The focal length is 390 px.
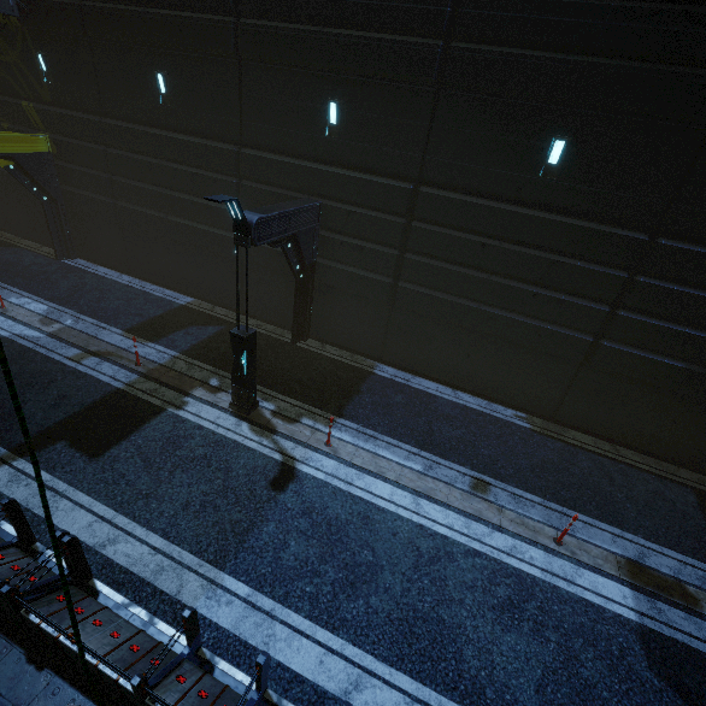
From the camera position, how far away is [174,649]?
5.72 m

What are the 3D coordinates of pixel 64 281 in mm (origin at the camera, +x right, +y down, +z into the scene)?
(-11746, -2885, 15757)

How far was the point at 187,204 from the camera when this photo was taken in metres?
14.2

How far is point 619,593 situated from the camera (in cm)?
771

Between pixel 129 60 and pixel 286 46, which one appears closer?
pixel 286 46

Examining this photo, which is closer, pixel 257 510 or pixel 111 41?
pixel 257 510

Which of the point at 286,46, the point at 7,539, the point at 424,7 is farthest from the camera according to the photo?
the point at 286,46

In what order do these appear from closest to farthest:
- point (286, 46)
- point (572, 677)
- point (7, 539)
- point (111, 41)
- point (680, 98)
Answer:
point (572, 677) → point (7, 539) → point (680, 98) → point (286, 46) → point (111, 41)

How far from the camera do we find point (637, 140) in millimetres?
8845

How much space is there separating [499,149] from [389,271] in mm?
4323

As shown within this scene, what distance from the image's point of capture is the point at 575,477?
10362mm

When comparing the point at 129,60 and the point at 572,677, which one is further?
the point at 129,60

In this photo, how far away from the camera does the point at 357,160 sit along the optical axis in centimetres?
1142

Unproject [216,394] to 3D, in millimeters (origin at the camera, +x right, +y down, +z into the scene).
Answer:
(-3952, 1222, 11106)

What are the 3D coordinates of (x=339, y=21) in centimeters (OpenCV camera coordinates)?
(-35, -837, 995)

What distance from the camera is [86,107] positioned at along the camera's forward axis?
14363mm

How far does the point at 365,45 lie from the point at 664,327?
34.5 feet

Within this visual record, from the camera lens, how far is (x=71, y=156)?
1536cm

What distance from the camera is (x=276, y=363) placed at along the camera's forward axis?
1295cm

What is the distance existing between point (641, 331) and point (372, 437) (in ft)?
25.2

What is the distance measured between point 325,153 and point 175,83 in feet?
18.6

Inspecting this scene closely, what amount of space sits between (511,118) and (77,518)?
13.0 meters

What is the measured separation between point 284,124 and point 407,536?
466 inches
